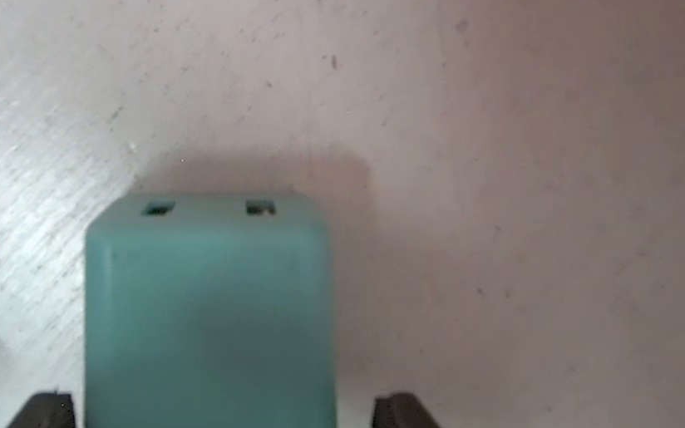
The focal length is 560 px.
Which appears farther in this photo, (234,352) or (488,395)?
(488,395)

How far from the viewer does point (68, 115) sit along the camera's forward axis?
0.10 metres

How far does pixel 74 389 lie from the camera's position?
113 millimetres

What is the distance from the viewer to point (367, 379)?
12.2cm

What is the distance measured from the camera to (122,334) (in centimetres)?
8.5

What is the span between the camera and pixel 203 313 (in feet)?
0.28

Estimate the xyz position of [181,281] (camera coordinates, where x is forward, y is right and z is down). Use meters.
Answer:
(0.085, -0.025, 0.009)

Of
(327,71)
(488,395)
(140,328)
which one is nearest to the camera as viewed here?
(140,328)

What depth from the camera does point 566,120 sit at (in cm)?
11.5

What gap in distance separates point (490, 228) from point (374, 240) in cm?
2.3

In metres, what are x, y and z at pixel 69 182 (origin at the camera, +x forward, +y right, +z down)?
(0.103, -0.054, -0.006)

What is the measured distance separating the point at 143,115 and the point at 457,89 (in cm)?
6.1

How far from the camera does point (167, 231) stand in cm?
8.5

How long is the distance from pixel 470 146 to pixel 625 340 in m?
0.05

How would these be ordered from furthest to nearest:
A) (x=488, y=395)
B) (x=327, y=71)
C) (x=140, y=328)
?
(x=488, y=395)
(x=327, y=71)
(x=140, y=328)

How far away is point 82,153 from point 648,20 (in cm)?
11.1

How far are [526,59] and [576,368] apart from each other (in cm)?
5.8

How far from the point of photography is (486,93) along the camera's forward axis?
11.2cm

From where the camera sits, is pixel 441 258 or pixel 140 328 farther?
pixel 441 258

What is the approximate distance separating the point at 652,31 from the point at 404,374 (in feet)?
0.26

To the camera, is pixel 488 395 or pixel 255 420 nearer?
pixel 255 420

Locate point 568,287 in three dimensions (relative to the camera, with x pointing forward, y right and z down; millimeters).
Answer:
(123, 42, 12)

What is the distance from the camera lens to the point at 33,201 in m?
0.10
